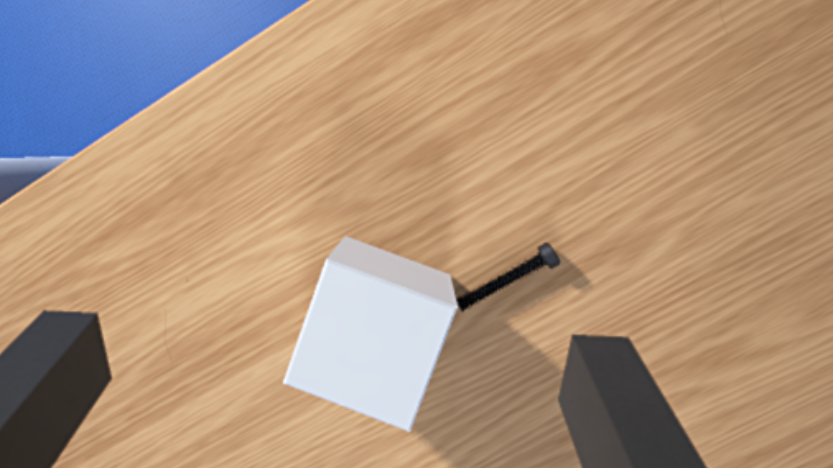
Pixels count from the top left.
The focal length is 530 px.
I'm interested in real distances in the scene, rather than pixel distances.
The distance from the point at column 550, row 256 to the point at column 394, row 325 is 8.7 centimetres.
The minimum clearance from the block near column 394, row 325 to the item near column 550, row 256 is 0.6 centimetres.
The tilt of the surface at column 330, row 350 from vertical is 90°.
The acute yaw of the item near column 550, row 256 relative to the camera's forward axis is 57°.
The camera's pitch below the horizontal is 80°.
